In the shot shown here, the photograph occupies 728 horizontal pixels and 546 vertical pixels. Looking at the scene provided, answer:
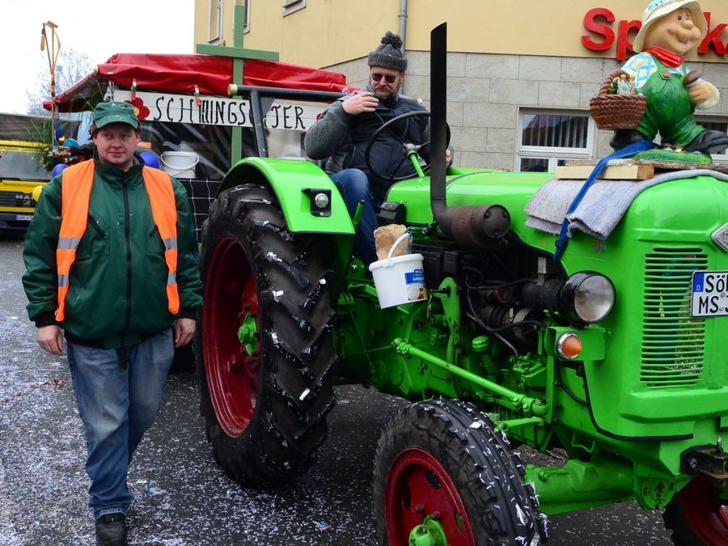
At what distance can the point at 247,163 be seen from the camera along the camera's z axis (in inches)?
169

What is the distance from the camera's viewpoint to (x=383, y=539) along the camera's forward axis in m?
2.90

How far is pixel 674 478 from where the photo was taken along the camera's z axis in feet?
8.76

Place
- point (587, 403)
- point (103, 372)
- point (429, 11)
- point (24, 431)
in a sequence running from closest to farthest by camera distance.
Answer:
point (587, 403)
point (103, 372)
point (24, 431)
point (429, 11)

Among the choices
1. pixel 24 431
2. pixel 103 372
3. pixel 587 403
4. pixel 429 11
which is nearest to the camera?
pixel 587 403

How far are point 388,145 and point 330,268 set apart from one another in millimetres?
677

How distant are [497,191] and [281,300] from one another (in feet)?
3.25

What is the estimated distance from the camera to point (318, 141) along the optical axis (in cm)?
402

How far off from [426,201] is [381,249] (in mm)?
287

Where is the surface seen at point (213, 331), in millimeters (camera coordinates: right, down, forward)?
(-828, 320, 4690)

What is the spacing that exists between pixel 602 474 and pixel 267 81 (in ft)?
17.2

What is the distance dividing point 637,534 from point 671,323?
5.33 ft

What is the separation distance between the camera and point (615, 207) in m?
2.53

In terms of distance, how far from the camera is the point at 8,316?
8859 mm

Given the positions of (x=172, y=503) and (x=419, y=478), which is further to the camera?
(x=172, y=503)

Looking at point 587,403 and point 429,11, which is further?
point 429,11

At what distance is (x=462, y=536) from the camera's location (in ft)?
8.54

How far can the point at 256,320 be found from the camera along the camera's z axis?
13.5 feet

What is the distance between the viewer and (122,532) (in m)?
3.46

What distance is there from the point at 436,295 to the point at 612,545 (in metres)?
1.40

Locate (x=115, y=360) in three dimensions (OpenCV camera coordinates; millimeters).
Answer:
(-1007, 354, 3468)

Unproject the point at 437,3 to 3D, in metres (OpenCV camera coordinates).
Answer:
(0.99, -3.65, 11.47)
